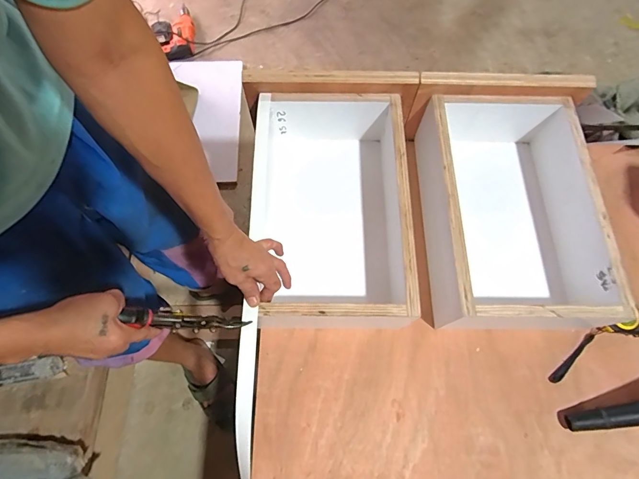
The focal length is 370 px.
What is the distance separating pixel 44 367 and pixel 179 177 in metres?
0.690

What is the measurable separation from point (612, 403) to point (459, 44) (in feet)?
4.901

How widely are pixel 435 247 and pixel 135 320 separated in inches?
19.89

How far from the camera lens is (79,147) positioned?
0.430 metres

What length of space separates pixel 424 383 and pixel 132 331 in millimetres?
464

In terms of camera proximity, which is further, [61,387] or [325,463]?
[61,387]

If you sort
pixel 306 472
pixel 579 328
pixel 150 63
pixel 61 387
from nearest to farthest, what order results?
pixel 150 63, pixel 306 472, pixel 579 328, pixel 61 387

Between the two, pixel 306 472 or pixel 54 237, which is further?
pixel 306 472

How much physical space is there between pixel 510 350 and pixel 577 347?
0.400 ft

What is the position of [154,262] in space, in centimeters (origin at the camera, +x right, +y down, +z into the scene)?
(-36.7, 5.2, 81.7)

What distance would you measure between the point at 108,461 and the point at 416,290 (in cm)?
91.0

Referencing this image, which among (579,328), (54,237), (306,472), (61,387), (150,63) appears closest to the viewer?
(150,63)

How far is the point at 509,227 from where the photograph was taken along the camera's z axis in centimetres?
75.5

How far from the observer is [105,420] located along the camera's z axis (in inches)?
35.82

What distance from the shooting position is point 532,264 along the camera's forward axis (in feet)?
2.296

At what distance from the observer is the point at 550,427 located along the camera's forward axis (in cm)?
59.4

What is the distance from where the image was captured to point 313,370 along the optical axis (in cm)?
64.4

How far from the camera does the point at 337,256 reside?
28.05 inches

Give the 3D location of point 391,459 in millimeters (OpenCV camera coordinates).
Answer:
(114, 351, 585)

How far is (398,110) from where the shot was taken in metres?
0.669

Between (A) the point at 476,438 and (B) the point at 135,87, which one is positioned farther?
(A) the point at 476,438

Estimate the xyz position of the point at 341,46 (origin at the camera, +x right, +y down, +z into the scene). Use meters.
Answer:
(0.094, -0.831, 1.574)

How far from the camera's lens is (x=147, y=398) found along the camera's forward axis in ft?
3.406
